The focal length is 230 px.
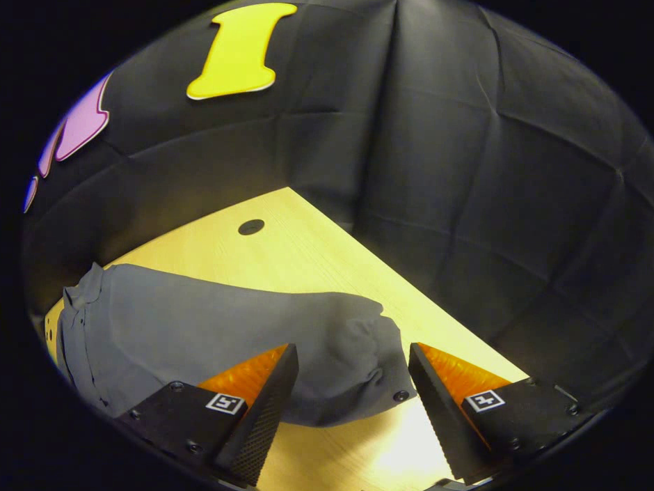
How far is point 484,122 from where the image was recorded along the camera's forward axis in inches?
11.67

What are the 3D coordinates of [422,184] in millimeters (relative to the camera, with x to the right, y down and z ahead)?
(211, -158, 450)

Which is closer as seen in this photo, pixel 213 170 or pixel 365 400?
pixel 365 400

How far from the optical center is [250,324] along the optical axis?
236 millimetres

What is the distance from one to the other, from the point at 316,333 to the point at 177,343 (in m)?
0.18

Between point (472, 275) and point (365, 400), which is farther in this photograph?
point (472, 275)

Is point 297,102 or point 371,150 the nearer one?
point 297,102

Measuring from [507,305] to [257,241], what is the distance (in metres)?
0.57

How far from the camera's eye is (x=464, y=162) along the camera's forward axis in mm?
367

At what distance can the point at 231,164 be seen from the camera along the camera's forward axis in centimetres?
43.0

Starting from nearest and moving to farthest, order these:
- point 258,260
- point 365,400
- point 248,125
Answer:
point 365,400 < point 258,260 < point 248,125

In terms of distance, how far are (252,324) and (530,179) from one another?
1.768 ft

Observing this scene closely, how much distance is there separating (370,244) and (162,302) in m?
0.52

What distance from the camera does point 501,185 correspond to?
1.075 feet

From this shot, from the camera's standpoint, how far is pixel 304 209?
0.45m

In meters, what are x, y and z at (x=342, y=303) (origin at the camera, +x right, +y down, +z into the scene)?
(0.017, 0.075, 0.246)

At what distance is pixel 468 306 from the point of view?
469 mm

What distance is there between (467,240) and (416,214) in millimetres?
141

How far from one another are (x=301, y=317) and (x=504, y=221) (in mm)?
433

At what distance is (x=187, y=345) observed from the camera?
20.7 centimetres

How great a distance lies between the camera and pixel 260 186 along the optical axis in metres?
0.52

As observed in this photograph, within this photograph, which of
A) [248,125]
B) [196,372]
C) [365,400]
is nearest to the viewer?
[365,400]

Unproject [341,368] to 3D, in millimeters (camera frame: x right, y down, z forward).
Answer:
(12, 132, 184)
